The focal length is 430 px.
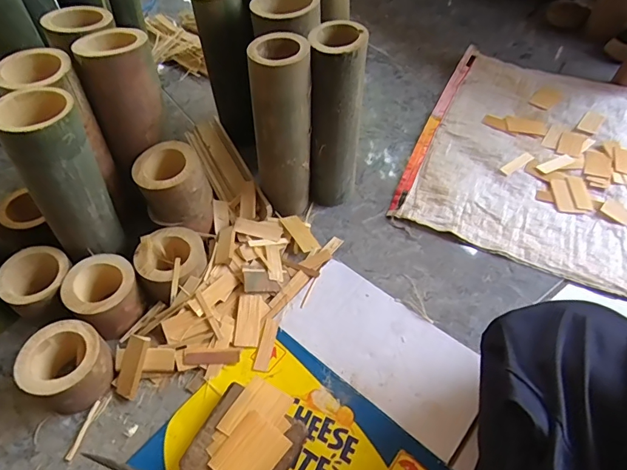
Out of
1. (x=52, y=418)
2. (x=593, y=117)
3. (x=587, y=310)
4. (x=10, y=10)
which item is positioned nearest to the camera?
(x=587, y=310)

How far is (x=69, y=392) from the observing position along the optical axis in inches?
18.97

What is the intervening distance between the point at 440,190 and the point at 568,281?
0.787 feet

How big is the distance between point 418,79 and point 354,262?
21.45 inches

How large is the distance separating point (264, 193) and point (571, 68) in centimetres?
84.4

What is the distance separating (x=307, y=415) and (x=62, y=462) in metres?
0.288

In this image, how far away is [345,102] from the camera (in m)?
0.585

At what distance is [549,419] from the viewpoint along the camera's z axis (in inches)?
14.76

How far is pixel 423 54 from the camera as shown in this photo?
1.075 m

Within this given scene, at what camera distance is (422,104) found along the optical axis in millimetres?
937

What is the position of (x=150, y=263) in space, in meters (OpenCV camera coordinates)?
(-0.224, 0.039, 0.579)

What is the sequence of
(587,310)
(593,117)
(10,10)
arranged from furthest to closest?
(593,117)
(10,10)
(587,310)

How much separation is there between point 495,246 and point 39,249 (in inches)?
26.73

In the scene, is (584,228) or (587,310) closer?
(587,310)

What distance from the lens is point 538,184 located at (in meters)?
0.773

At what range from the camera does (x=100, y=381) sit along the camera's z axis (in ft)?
1.669

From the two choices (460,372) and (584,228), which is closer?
(460,372)

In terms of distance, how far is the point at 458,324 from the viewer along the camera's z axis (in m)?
0.608

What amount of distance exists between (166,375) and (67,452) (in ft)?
0.434

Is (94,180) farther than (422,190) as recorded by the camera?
No

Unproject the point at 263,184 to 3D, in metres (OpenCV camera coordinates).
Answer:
(-0.081, -0.082, 0.685)

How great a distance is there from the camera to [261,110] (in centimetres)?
56.6

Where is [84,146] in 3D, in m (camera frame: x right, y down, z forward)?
(-0.272, -0.105, 0.492)
